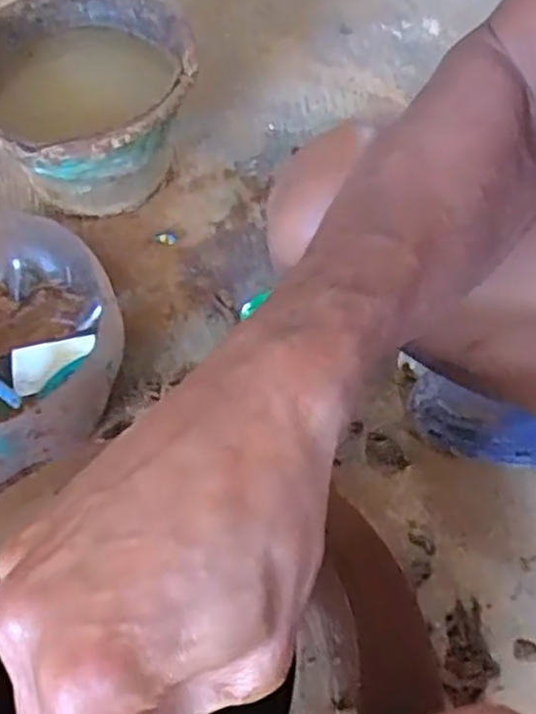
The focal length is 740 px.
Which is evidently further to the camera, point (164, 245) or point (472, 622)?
point (164, 245)

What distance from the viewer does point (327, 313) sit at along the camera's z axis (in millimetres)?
237

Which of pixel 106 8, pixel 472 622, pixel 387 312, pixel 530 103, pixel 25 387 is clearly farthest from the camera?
pixel 106 8

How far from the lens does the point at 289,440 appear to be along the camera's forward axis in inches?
8.51

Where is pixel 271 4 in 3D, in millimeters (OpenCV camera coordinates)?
(5, -499, 998)

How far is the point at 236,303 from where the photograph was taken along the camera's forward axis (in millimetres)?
786

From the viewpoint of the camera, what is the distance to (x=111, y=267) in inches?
32.04

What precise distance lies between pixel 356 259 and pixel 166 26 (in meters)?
0.66

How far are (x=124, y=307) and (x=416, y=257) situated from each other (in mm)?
580

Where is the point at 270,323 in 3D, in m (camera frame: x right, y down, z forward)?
(0.001, -0.011, 0.240)

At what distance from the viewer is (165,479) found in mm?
210

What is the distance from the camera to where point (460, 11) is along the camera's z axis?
101.6 cm

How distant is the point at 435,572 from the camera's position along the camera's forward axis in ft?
2.16

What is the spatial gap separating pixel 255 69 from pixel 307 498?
84.0 centimetres

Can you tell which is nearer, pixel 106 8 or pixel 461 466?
pixel 461 466

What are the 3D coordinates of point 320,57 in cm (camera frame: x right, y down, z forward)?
(7.2, -40.9, 96.7)

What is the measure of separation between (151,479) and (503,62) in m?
0.24

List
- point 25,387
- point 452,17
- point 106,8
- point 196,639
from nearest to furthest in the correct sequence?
1. point 196,639
2. point 25,387
3. point 106,8
4. point 452,17

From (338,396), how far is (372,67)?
0.86 metres

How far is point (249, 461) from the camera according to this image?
0.696ft

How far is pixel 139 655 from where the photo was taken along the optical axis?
7.57 inches

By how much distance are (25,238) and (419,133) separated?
20.11 inches

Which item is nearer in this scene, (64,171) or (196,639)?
(196,639)
